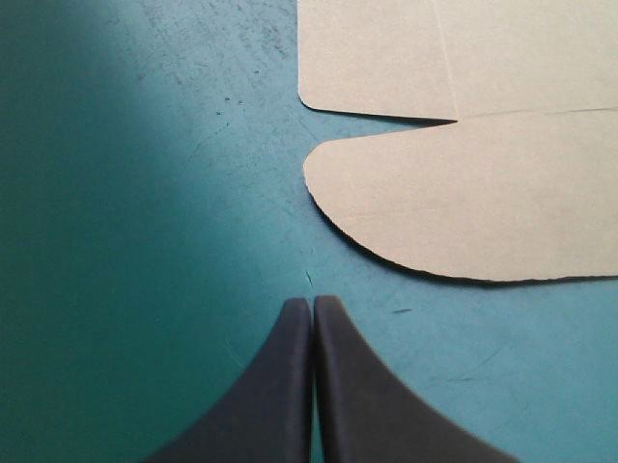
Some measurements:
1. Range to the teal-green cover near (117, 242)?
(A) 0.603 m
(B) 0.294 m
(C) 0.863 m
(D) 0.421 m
B
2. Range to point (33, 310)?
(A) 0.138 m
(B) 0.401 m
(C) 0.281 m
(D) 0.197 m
C
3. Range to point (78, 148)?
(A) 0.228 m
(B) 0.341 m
B
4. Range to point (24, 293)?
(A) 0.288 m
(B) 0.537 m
A
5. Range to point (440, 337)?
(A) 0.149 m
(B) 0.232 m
B
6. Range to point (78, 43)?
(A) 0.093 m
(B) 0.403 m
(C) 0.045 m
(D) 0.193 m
B
